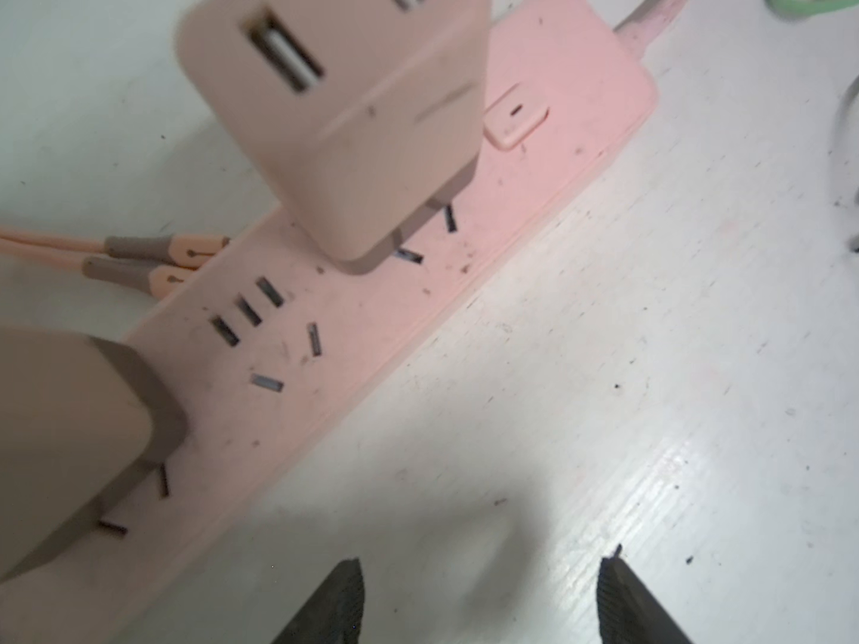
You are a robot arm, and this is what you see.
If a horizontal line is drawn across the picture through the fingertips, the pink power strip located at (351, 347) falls above it.
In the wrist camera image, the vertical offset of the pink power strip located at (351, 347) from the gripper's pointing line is 1.8 inches up.
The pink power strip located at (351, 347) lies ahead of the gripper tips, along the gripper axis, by 0.9 inches.
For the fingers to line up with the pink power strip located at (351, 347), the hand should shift 1.2 inches to the left.
